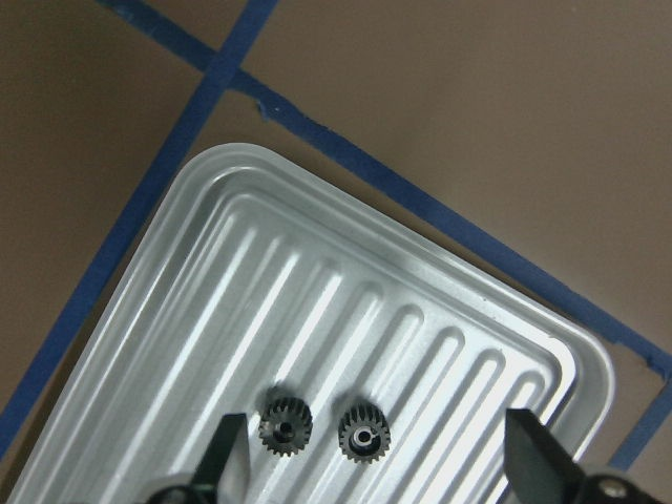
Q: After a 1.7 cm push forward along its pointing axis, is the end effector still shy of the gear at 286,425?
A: yes
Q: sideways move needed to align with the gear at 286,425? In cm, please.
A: Best guess: 3.4 cm left.
